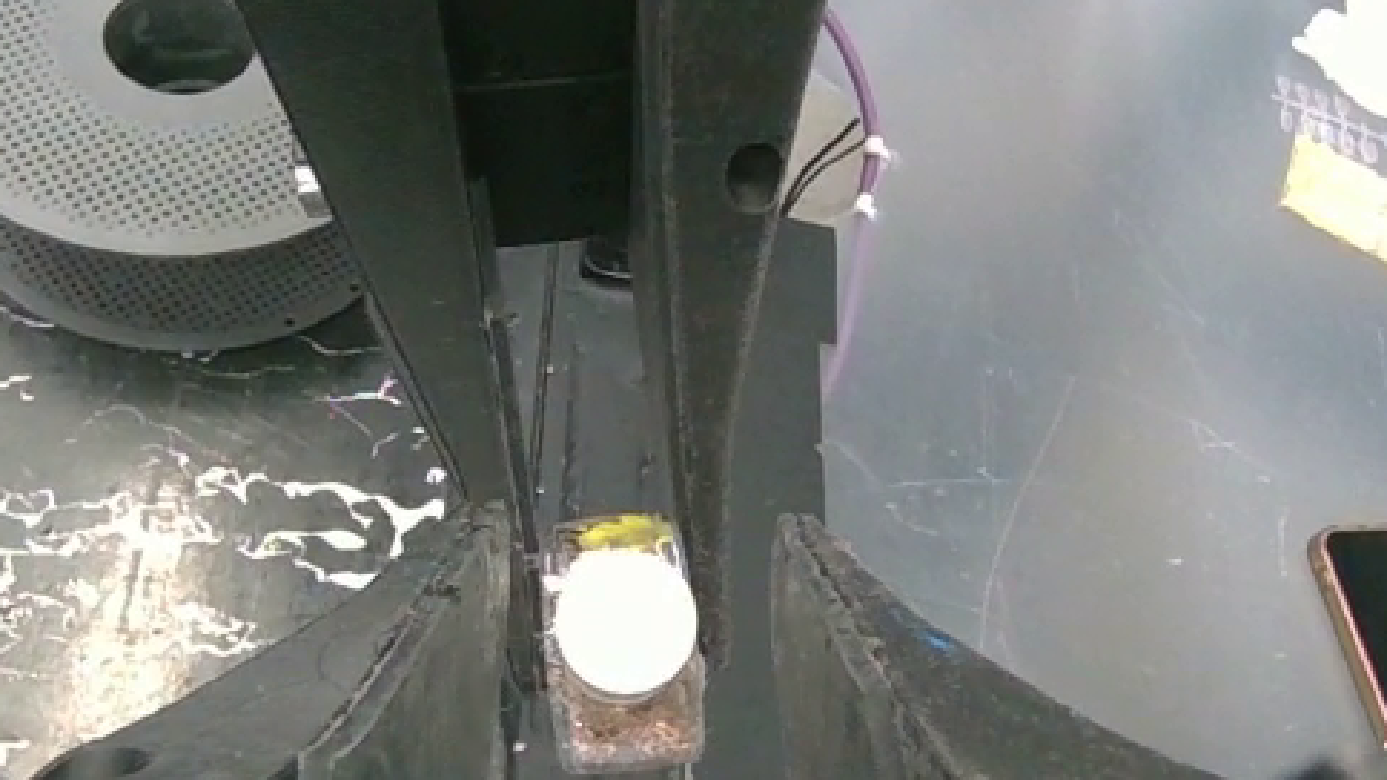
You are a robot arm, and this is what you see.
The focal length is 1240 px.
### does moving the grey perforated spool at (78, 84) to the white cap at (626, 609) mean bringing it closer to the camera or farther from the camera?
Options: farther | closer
closer

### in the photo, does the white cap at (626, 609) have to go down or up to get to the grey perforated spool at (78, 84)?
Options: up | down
up

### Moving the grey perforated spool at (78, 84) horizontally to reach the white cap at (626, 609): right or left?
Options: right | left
right

